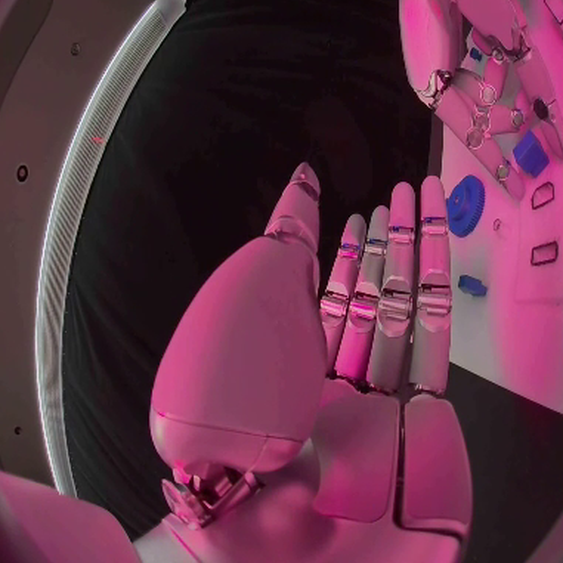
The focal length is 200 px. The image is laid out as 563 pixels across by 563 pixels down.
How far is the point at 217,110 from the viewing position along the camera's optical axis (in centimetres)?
69.9

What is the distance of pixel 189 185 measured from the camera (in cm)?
73.6

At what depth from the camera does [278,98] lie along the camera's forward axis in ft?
2.095

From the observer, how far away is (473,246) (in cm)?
15.5

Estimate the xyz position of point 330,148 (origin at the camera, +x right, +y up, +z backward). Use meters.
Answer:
(0.163, 0.359, -0.607)

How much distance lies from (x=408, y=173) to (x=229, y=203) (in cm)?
64.0

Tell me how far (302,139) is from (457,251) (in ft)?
1.939

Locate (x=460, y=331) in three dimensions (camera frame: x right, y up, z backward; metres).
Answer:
(0.183, -0.047, -0.155)

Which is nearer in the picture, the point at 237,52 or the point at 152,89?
the point at 237,52

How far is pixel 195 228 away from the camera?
2.393 ft

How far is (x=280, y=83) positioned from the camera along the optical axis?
637 millimetres

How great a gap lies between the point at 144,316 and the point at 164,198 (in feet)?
1.458

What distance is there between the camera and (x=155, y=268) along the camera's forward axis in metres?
0.797

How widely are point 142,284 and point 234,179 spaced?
1.935 feet

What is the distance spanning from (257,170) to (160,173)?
52.1cm

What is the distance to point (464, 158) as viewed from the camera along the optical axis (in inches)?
7.21

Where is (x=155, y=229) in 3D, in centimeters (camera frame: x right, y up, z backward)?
(-57.1, 17.6, -79.9)

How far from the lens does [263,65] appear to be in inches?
25.58

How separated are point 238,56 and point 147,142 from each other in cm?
60.8
